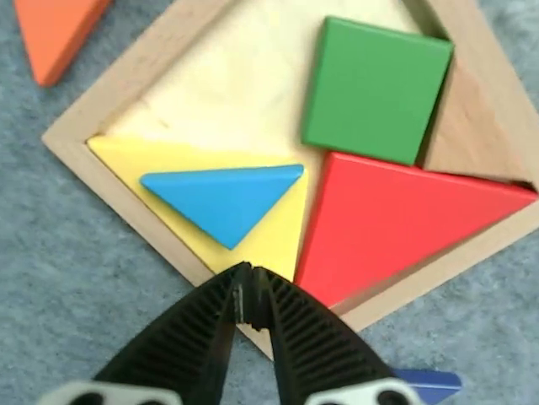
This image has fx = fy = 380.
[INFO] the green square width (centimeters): 3.6
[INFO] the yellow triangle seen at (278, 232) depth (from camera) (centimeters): 12.4
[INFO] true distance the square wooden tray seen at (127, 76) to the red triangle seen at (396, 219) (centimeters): 9.1
